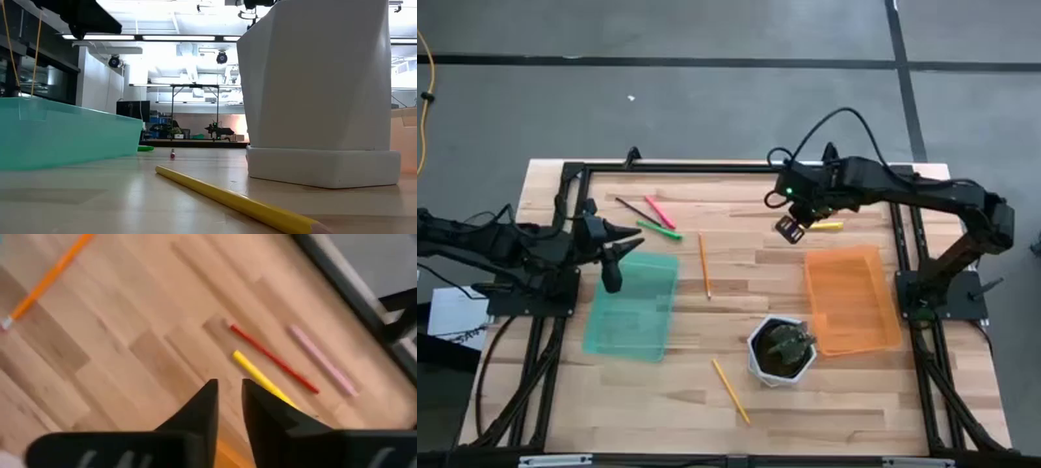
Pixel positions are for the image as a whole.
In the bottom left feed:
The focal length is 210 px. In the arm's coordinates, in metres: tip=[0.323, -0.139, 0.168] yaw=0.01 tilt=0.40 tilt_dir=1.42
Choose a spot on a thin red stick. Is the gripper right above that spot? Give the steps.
Thin red stick: at (273, 359)
Where the gripper would land: (211, 368)
Gap right in the image ~ 0.089 m
Gap up in the image ~ 0.013 m
Image right, in the arm's axes = (cos(yaw), sin(yaw)) = (cos(0.01), sin(0.01)) = (1.000, 0.010)
Image up, in the arm's axes = (-sin(yaw), cos(yaw)) = (-0.010, 1.000)
Move = gap right * image right + gap up * image up = 0.089 * (1.000, 0.010) + 0.013 * (-0.010, 1.000) = (0.089, 0.014) m
Target = tip + move = (0.323, -0.139) + (0.089, 0.014) = (0.412, -0.125) m
Length of the move = sqrt(0.089**2 + 0.014**2) = 0.090 m
Lined up (within 0.02 m)? 0.090 >= 0.02, so no
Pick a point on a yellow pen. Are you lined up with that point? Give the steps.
Yellow pen: at (260, 378)
Where the gripper would land: (211, 368)
Gap right in the image ~ 0.070 m
Gap up in the image ~ -0.014 m
Image right, in the arm's axes = (cos(yaw), sin(yaw)) = (cos(0.01), sin(0.01)) = (1.000, 0.010)
Image up, in the arm's axes = (-sin(yaw), cos(yaw)) = (-0.010, 1.000)
Move = gap right * image right + gap up * image up = 0.070 * (1.000, 0.010) + (-0.014) * (-0.010, 1.000) = (0.070, -0.013) m
Target = tip + move = (0.323, -0.139) + (0.070, -0.013) = (0.393, -0.152) m
Length of the move = sqrt(0.070**2 + (-0.013)**2) = 0.071 m
Lined up (within 0.02 m)? 0.071 >= 0.02, so no
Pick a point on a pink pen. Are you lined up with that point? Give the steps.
Pink pen: at (322, 361)
Where the gripper would land: (211, 368)
Gap right in the image ~ 0.165 m
Gap up in the image ~ 0.011 m
Image right, in the arm's axes = (cos(yaw), sin(yaw)) = (cos(0.01), sin(0.01)) = (1.000, 0.010)
Image up, in the arm's axes = (-sin(yaw), cos(yaw)) = (-0.010, 1.000)
Move = gap right * image right + gap up * image up = 0.165 * (1.000, 0.010) + 0.011 * (-0.010, 1.000) = (0.165, 0.013) m
Target = tip + move = (0.323, -0.139) + (0.165, 0.013) = (0.488, -0.126) m
Length of the move = sqrt(0.165**2 + 0.013**2) = 0.166 m
Lined up (within 0.02 m)? 0.166 >= 0.02, so no
